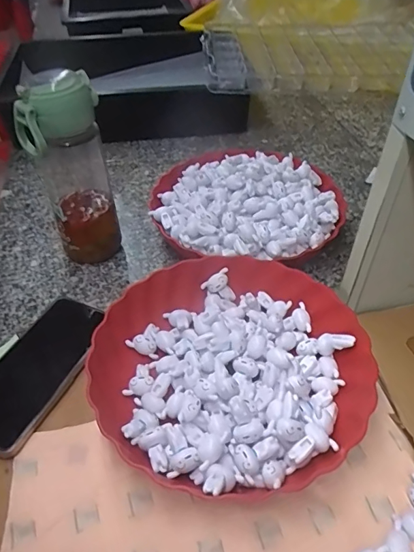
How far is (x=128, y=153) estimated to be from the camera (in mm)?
740

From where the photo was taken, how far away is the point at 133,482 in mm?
352

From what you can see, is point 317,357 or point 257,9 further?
point 257,9

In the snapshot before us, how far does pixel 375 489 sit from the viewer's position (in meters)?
0.35

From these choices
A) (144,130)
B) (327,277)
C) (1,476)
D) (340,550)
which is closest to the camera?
(340,550)

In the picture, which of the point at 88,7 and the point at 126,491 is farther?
the point at 88,7

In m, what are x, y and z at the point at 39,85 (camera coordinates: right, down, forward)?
(-0.154, -0.175, 0.407)

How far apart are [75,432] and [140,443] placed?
70 mm

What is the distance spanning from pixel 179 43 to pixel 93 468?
855 mm

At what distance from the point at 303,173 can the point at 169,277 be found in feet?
0.83

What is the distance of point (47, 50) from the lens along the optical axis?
862 mm

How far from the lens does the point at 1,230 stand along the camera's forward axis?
0.58 m

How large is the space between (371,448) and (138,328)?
237 mm

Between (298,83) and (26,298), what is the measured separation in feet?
1.74

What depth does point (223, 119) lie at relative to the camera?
0.78 meters

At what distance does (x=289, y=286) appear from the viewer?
0.46m

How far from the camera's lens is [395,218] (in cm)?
37.2

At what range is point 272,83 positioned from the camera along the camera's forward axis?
0.70 m

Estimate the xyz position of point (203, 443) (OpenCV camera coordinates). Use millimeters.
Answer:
(-2, 129, 341)

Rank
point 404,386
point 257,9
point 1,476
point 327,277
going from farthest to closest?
1. point 257,9
2. point 327,277
3. point 404,386
4. point 1,476

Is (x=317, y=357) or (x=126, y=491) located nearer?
(x=126, y=491)

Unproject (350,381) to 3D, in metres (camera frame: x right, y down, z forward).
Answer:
(0.128, 0.095, 0.396)

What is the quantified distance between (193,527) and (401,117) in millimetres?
334
